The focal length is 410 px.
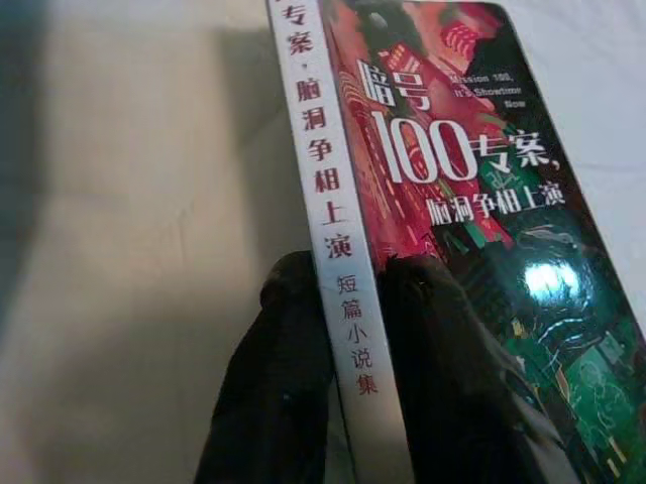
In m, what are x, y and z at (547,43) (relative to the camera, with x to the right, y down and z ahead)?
(0.101, -0.092, 0.187)

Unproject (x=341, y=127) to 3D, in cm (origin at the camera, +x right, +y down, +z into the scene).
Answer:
(0.3, -2.2, 7.9)

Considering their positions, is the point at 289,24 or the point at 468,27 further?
the point at 468,27

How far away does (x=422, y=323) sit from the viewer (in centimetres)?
7.0

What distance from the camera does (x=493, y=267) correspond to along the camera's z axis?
0.136 metres

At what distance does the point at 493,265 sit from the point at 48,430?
0.441 ft

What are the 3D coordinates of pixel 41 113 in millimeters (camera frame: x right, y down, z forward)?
(-88, -40, 125)

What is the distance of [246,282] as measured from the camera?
4.92 inches

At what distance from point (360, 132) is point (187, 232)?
0.207 ft

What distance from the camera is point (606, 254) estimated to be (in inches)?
5.93

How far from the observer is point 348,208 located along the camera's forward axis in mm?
74

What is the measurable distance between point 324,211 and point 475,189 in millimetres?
87

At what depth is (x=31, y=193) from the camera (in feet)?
0.387

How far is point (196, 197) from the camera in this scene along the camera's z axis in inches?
5.11

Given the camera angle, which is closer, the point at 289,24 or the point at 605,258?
the point at 289,24

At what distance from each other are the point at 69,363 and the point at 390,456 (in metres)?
0.087

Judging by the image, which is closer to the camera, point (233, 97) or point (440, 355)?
point (440, 355)

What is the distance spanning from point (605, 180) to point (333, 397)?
0.157 m

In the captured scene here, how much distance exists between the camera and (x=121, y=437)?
0.105 m

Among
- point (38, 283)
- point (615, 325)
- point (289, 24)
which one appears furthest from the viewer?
point (615, 325)

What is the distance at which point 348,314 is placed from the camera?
0.236ft

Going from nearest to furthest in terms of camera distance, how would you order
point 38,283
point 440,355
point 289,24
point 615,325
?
point 440,355
point 289,24
point 38,283
point 615,325

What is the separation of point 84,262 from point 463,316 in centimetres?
10.3
